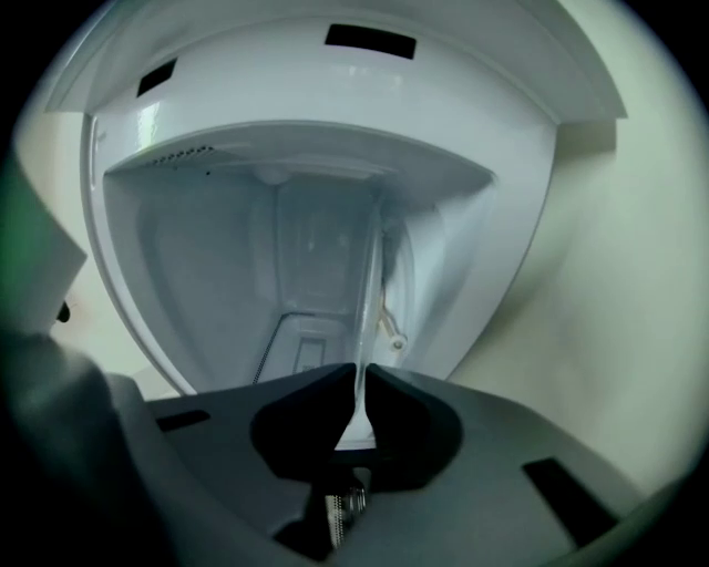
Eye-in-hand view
The actual distance between pixel x=216, y=251 and pixel x=460, y=408 is close to 253 mm.
Pixel x=295, y=379 sits 76 mm from the camera.
Pixel x=216, y=251 lies at roughly 163 mm from the camera.
Pixel x=460, y=408 appears at a camera distance of 52 mm.
